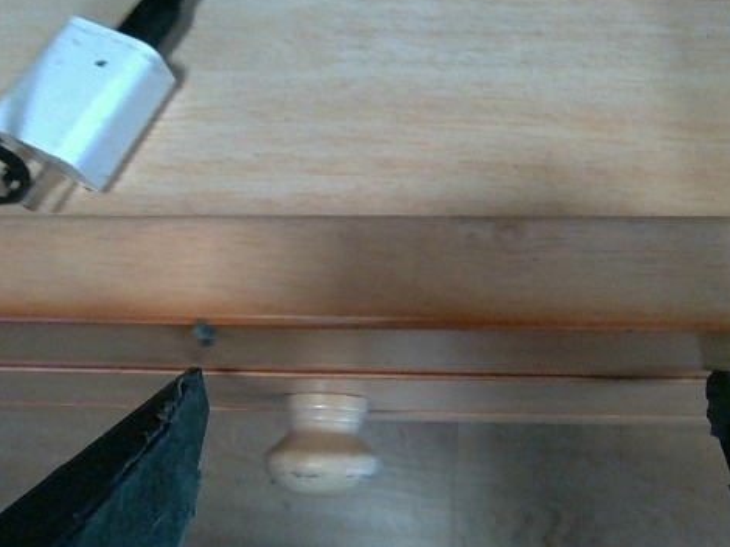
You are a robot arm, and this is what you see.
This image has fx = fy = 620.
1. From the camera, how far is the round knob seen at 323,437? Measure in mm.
The depth of the round knob seen at 323,437 is 115 mm.
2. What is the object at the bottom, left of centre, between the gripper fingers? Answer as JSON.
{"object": "drawer knob"}
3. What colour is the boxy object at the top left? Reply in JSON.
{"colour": "silver"}
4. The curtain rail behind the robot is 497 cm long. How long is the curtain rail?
497 cm
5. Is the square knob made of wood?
The knob is round, not square.
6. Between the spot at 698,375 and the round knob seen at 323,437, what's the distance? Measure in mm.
From the spot at 698,375 to the round knob seen at 323,437 it is 66 mm.
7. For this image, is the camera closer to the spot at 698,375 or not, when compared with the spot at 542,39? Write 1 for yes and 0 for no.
1
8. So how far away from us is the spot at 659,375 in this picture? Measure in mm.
Seen from the camera, the spot at 659,375 lies at a depth of 102 mm.
